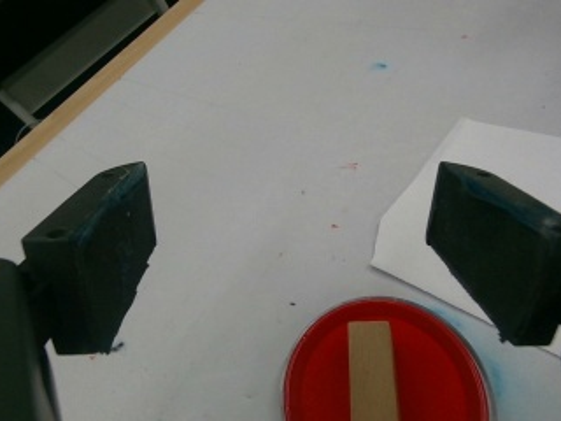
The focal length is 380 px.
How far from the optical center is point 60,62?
1.456m

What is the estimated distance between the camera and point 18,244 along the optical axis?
0.957 feet

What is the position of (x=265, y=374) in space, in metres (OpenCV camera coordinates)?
(-0.007, 0.077, 0.178)

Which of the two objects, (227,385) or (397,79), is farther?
(397,79)

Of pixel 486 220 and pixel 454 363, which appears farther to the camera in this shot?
pixel 454 363

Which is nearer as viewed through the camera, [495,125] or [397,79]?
[495,125]

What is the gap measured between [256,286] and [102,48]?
1702 mm

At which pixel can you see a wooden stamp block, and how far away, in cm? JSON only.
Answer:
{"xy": [372, 369], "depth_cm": 13.0}

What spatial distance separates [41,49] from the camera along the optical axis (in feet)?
4.562

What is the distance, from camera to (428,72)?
0.260 metres

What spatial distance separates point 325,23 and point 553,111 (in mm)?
199

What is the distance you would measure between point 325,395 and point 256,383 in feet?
0.125

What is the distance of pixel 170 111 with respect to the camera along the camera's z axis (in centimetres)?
33.2

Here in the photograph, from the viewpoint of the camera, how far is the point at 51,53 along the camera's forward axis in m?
1.422

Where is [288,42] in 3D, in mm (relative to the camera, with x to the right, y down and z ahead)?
(7, -148, 337)

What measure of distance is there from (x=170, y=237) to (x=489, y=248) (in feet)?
0.655

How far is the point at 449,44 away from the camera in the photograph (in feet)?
0.882

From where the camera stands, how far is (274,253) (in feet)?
0.705
